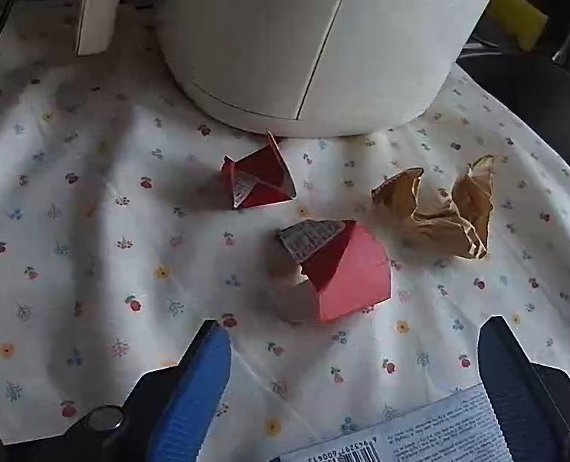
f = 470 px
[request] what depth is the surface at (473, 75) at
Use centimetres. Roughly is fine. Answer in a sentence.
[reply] From the viewpoint of this photo, the surface at (473, 75) is 51 centimetres away.
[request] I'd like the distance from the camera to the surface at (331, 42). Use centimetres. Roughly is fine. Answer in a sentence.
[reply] The surface at (331, 42) appears at a camera distance of 23 centimetres.
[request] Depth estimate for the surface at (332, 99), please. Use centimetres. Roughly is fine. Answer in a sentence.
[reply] As far as I can tell, the surface at (332, 99) is 27 centimetres from the camera.
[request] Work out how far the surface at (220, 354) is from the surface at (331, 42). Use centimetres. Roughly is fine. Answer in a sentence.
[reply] The real-world distance between the surface at (220, 354) and the surface at (331, 42) is approximately 18 centimetres.
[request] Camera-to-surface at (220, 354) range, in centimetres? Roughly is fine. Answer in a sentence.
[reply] The surface at (220, 354) appears at a camera distance of 12 centimetres.
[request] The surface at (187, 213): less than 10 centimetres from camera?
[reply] no
